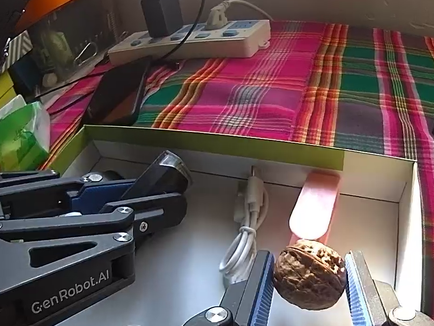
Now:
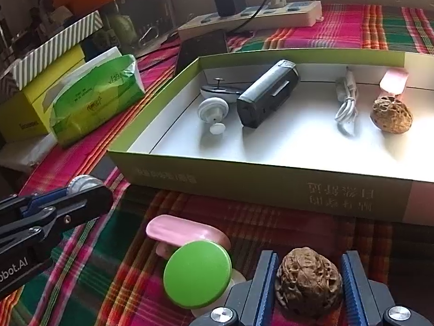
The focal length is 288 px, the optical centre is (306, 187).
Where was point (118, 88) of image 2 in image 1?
[17, 152]
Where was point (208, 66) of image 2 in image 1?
[96, 137]
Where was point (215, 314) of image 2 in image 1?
on the gripper
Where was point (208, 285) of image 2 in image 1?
out of view
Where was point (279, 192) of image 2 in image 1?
out of view
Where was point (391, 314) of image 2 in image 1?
on the gripper
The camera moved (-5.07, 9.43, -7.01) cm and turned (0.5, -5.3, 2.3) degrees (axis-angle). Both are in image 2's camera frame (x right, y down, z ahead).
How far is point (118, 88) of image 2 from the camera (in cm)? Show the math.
Same point in image 1: (17, 152)
Lens distortion: too large to triangulate
Depth by eye ≈ 26.9 cm
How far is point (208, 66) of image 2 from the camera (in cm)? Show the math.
Same point in image 1: (96, 137)
Lens distortion: too large to triangulate
Depth by eye ≈ 26.9 cm
